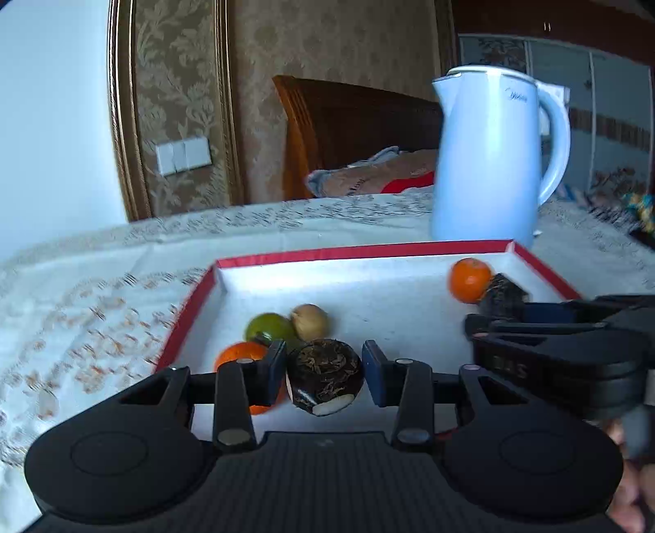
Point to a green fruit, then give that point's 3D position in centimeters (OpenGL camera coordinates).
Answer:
[270,328], at (-3.6, -3.7, -20.1)

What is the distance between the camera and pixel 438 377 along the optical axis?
3.74 inches

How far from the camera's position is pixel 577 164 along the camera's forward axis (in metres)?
2.306

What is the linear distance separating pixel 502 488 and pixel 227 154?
3.508 ft

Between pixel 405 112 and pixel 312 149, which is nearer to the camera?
pixel 312 149

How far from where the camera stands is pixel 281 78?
102.3 cm

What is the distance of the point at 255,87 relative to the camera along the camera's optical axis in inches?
38.95

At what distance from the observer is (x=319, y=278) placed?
0.293 meters

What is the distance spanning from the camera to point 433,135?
6.684 ft

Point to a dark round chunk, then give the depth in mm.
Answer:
(326, 375), 129 mm

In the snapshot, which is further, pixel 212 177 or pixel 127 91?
pixel 212 177

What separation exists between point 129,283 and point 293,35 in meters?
1.248

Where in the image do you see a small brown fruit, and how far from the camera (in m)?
(310,322), 0.215 m

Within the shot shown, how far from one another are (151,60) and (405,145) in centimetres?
145.6

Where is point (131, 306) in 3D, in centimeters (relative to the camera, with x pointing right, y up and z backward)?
(-20.5, -3.5, -27.9)

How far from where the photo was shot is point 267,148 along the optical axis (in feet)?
3.686

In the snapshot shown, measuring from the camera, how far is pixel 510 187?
30.3cm

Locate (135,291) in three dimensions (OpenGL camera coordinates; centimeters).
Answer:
(-21.7, -2.1, -30.5)

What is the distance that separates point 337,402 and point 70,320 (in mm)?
318

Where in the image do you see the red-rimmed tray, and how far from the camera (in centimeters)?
(360, 250), 29.3 centimeters

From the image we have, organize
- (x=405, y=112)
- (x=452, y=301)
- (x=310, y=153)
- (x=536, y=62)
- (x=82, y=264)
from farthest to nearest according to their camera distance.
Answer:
1. (x=536, y=62)
2. (x=405, y=112)
3. (x=310, y=153)
4. (x=82, y=264)
5. (x=452, y=301)
